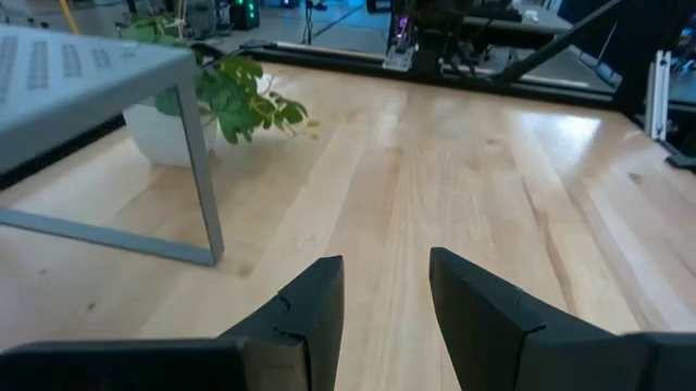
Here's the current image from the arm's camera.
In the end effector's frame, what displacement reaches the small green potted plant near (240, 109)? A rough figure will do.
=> Left: 4 inches, up: 1 inch, forward: 9 inches.
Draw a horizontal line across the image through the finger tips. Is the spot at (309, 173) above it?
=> Yes.
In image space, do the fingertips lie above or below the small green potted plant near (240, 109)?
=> The fingertips appear below the small green potted plant near (240, 109) in the photo.
